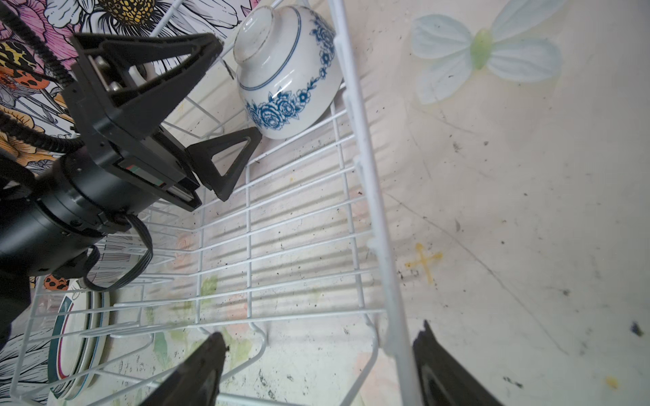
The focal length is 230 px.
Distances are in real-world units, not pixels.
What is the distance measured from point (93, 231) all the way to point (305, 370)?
0.199 metres

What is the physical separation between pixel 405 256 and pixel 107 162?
20.2 centimetres

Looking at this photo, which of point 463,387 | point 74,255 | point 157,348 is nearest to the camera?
point 463,387

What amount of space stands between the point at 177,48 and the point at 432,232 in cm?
20.7

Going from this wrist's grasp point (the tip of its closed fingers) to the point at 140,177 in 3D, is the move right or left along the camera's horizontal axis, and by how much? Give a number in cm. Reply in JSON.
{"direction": "left", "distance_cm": 12.1}

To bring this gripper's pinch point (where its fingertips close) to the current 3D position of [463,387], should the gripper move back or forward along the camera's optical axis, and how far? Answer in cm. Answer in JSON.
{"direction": "back", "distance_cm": 3.2}

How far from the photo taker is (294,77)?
0.605 ft

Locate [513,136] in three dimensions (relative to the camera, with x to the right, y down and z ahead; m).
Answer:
(0.128, -0.049, 0.149)

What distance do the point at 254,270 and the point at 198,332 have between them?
11.5 cm

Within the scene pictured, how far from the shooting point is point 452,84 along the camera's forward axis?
0.176 meters

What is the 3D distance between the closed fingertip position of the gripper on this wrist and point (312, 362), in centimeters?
11.8

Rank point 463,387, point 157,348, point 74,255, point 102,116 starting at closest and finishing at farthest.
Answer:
point 463,387
point 102,116
point 74,255
point 157,348

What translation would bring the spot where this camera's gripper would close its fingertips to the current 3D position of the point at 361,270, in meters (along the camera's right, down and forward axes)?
(0.036, -0.008, 0.091)

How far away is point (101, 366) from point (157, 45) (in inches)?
19.24

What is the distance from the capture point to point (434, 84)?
0.604 ft

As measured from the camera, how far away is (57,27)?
0.360 meters

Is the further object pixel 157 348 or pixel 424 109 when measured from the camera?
pixel 157 348

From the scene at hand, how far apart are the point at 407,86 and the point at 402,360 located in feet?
0.654

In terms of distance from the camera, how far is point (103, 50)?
133mm

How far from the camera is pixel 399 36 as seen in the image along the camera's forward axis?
0.689 ft

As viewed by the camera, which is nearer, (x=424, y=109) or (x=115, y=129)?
(x=115, y=129)

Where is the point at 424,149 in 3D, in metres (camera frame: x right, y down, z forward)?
(0.083, -0.048, 0.178)

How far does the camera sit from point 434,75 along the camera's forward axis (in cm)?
18.5

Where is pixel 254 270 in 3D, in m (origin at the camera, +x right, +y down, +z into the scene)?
(-0.070, 0.057, 0.249)

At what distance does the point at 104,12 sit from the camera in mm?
354

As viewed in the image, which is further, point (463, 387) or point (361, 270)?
point (361, 270)

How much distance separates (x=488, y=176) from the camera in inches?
5.98
